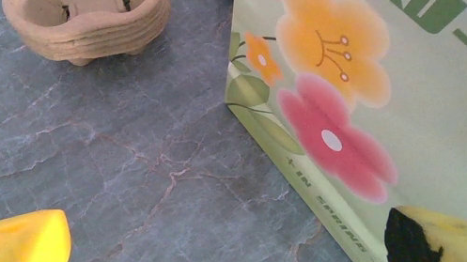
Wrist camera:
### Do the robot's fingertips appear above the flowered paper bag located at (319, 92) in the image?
No.

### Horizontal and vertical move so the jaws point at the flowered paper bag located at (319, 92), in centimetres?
Right by 4 cm; up by 0 cm.

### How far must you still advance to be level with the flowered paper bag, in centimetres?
8 cm.

